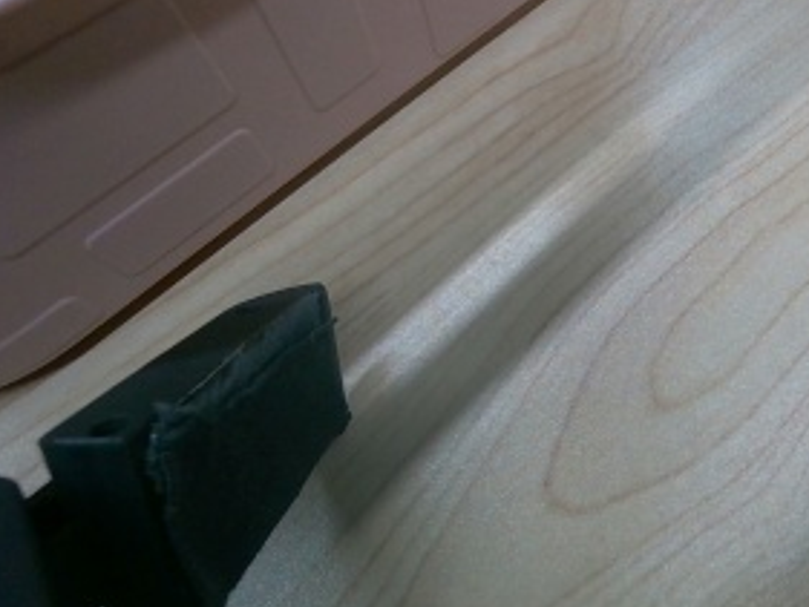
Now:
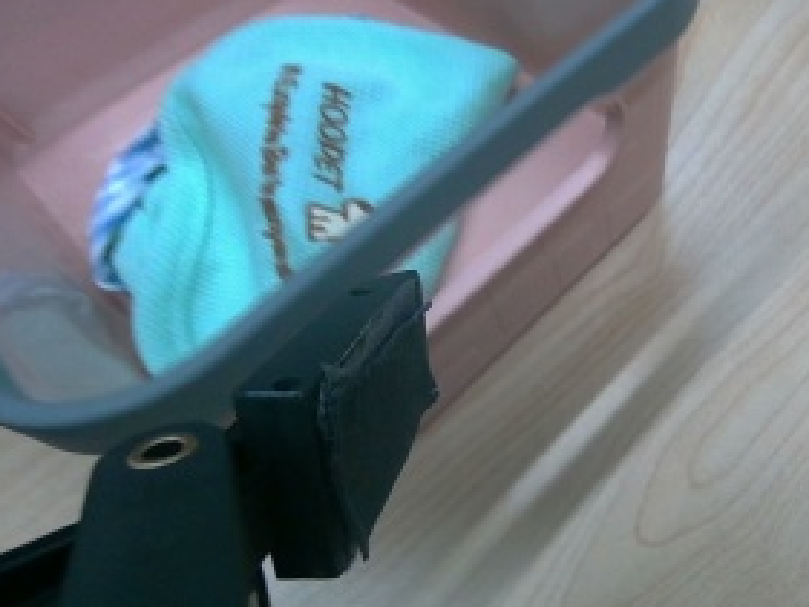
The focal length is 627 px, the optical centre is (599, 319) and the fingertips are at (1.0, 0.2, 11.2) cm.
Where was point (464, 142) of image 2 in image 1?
out of view
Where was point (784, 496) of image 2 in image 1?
out of view
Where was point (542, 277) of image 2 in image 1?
[402, 27]
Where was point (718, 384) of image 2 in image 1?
[709, 228]
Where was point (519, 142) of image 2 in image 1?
out of view
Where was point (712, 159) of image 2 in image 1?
out of view
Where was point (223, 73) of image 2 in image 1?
out of view
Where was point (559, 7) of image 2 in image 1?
out of view
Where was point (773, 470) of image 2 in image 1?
[799, 382]
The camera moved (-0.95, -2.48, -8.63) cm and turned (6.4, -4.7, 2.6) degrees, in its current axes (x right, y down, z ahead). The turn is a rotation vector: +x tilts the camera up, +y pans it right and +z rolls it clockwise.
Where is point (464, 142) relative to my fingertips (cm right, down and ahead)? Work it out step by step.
In image 1: out of view, so can't triangulate
Depth by eye: about 12.9 cm
Right of the camera = (x - centre x) * depth / focal length = (464 - 599) * 12.9 / 627 = -2.8 cm
Down from the camera = (y - centre y) * depth / focal length = (142 - 319) * 12.9 / 627 = -3.6 cm
From the fingertips = (right, down, depth) - fingertips = (-2.8, -3.6, 12.9) - (1.0, 0.2, 11.2) = (-3.8, -3.8, 1.7) cm
Would the fingertips close on that exact spot? no
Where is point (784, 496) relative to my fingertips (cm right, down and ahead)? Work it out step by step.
In image 1: out of view, so can't triangulate
Depth by eye: about 17.8 cm
Right of the camera = (x - centre x) * depth / focal length = (784 - 599) * 17.8 / 627 = 5.3 cm
Down from the camera = (y - centre y) * depth / focal length = (496 - 319) * 17.8 / 627 = 5.0 cm
From the fingertips = (right, down, depth) - fingertips = (5.3, 5.0, 17.8) - (1.0, 0.2, 11.2) = (4.3, 4.8, 6.6) cm
Would the fingertips close on that exact spot? no
